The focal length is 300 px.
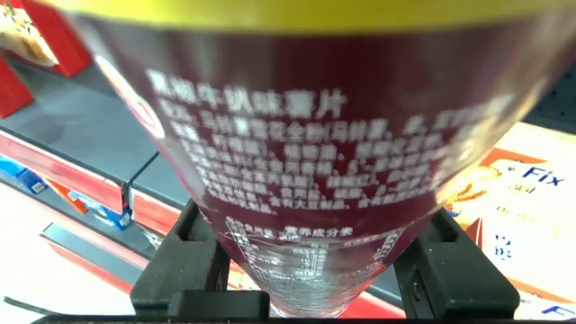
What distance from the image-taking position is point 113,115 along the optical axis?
1.570ft

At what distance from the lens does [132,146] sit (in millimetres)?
432

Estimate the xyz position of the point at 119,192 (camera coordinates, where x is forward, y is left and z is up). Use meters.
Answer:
(0.384, 0.220, -0.040)

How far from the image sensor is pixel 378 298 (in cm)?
29.9

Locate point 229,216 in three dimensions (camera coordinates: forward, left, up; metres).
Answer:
(0.062, 0.012, -0.012)

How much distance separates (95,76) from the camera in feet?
1.792

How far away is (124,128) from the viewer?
1.506ft

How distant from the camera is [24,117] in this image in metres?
0.475

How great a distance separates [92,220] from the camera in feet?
2.669

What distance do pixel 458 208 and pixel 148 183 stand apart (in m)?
0.379

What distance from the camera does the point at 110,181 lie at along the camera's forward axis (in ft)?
1.260

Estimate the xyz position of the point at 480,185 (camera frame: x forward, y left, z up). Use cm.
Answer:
(27.8, -18.4, -2.3)

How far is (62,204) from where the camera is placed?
83.8 cm
